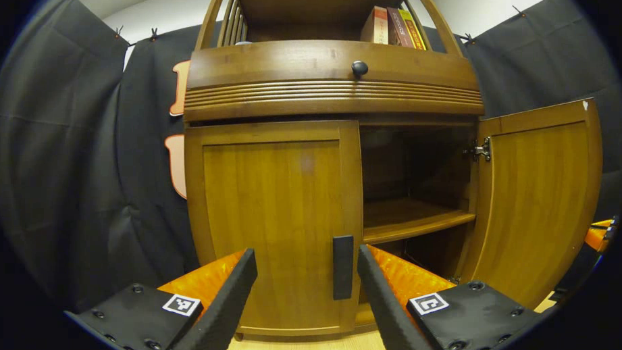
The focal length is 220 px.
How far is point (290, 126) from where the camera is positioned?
1.004 ft

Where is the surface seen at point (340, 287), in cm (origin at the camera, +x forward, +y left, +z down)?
(31.7, -5.1, 21.7)

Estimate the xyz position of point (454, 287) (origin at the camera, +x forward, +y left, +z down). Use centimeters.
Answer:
(7.5, -7.1, 6.6)

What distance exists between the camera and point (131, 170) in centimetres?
72.9

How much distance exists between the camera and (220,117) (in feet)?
0.96

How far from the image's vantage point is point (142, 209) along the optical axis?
0.76 metres

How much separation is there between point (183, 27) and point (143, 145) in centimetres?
89.1

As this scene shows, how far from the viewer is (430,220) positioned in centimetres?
41.0

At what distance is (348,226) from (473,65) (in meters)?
1.11

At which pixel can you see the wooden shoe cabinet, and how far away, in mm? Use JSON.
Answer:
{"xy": [333, 82], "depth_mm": 309}

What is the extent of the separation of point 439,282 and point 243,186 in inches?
10.88

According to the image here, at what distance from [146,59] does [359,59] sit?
3.822 feet

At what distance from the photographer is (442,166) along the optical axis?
0.50m

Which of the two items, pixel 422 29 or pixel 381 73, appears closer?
pixel 381 73

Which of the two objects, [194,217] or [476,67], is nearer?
[194,217]

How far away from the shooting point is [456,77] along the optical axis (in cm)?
32.5

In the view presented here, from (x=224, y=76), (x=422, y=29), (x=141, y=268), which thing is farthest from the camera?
(x=141, y=268)

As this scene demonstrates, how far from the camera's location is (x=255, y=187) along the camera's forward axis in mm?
305

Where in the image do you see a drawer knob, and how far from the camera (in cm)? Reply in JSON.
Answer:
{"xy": [359, 68], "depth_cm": 29.8}
